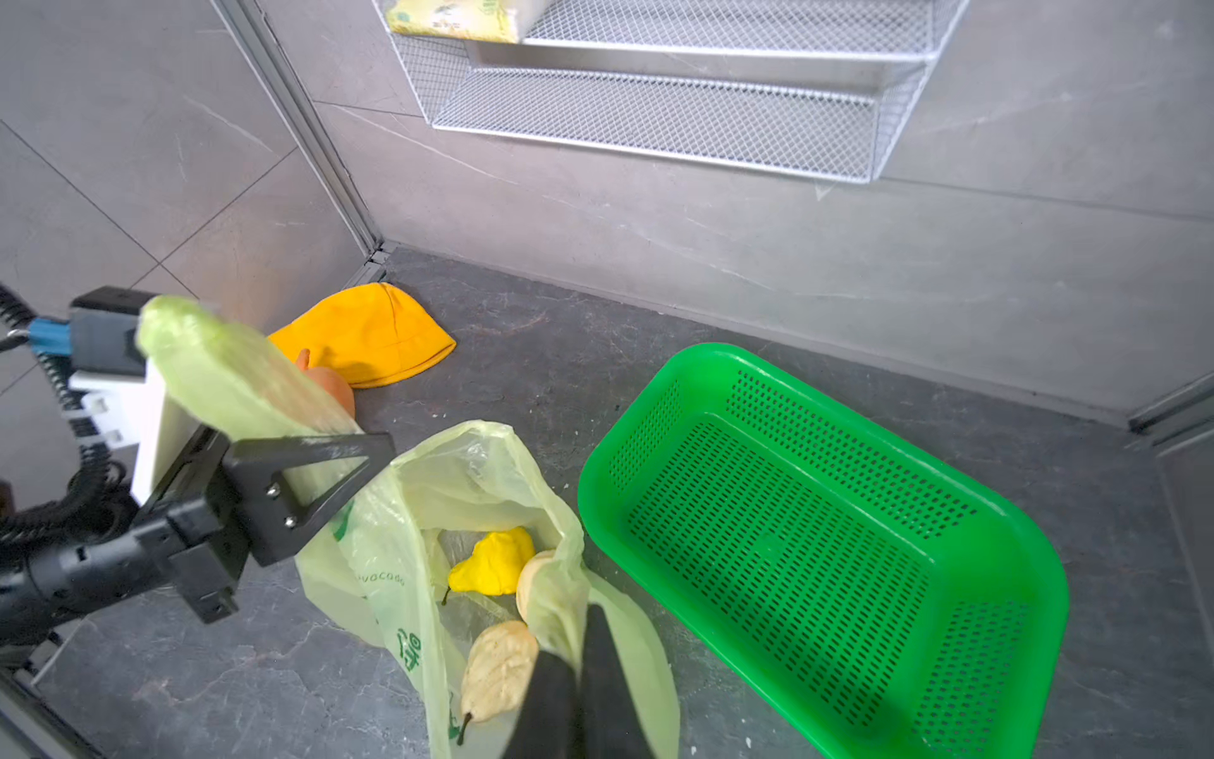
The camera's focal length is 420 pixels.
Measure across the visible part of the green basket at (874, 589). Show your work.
Actual size ≈ 26.4 cm
Edge pixels: (758, 693), (907, 442)
Apparent size = √((907 − 758)² + (693 − 442)²) = 292 px
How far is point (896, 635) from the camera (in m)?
0.419
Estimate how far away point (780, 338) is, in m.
0.615
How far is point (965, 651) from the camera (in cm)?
38.4
